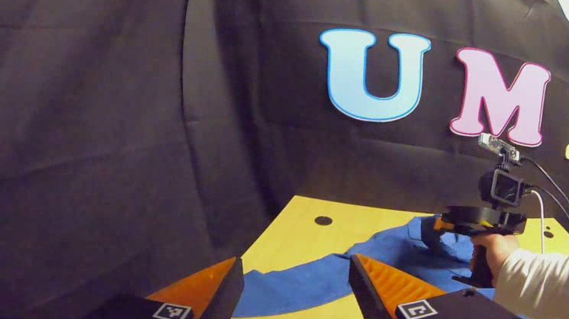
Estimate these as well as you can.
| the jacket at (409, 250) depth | 552 millimetres |
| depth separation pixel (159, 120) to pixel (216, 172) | 184 millimetres |
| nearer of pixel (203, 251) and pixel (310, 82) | pixel (310, 82) |
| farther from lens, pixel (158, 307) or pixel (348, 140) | pixel (348, 140) |
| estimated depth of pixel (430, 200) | 729 millimetres |
